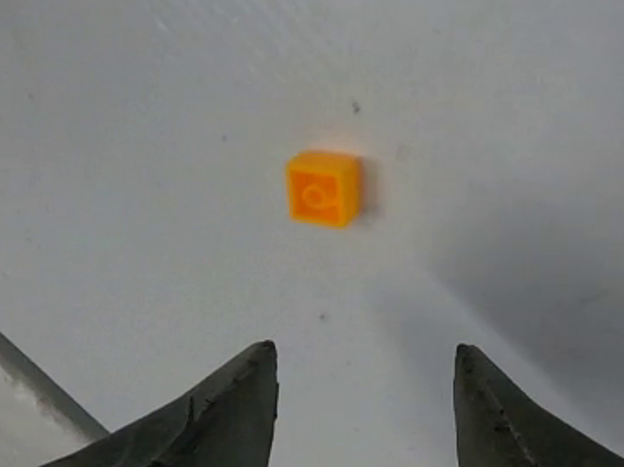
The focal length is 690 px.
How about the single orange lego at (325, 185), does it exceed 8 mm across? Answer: Yep.
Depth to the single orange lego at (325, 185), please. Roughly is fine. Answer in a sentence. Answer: The single orange lego at (325, 185) sits 17 cm from the camera.
